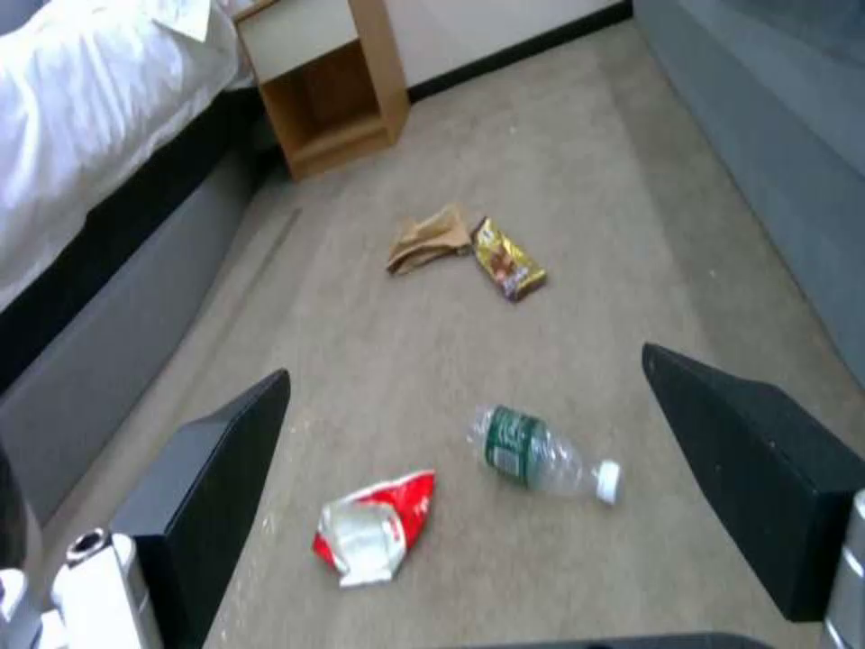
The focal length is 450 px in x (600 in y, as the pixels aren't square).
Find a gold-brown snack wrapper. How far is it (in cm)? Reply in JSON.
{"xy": [512, 269], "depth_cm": 80.4}
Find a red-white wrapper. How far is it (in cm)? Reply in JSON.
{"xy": [368, 528], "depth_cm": 53.5}
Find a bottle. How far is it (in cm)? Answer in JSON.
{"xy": [514, 443], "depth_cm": 50.9}
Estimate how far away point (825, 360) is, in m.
0.506
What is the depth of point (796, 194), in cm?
52.5
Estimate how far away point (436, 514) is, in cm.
55.7
